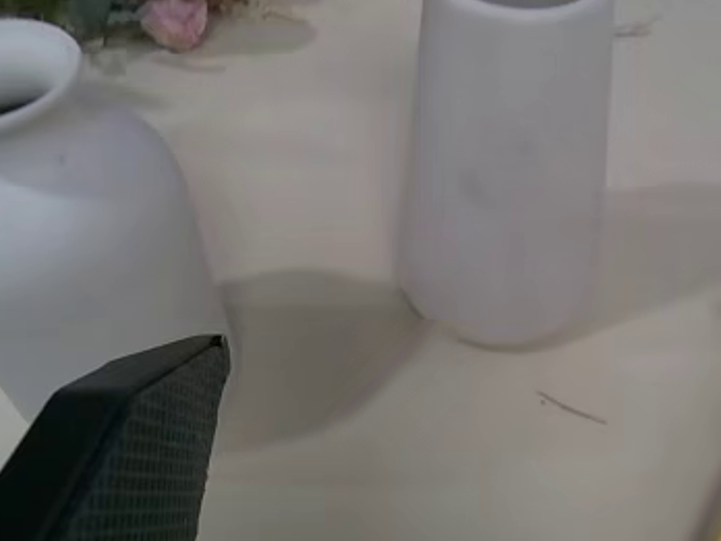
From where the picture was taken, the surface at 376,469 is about 282 millimeters away.
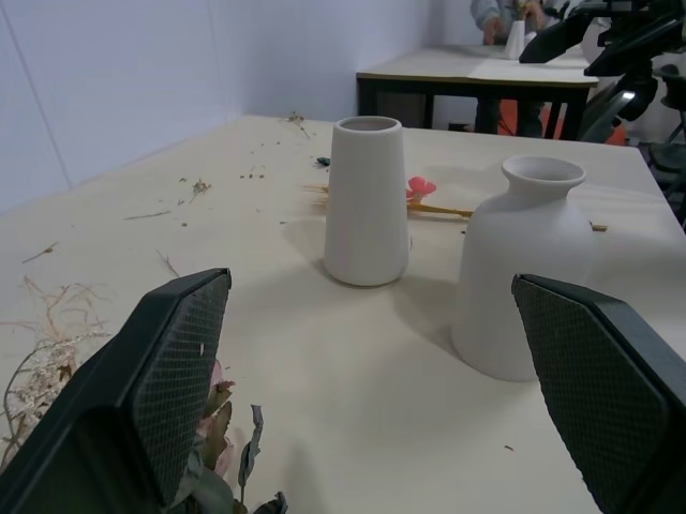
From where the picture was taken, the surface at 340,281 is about 384 millimeters away.
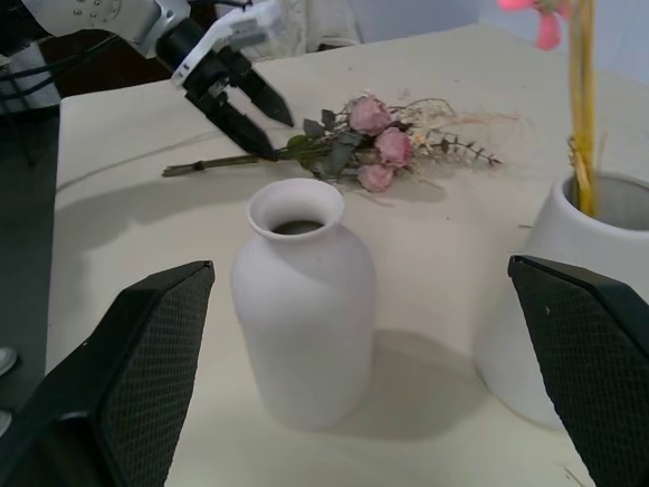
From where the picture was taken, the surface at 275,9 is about 362 millimeters away.
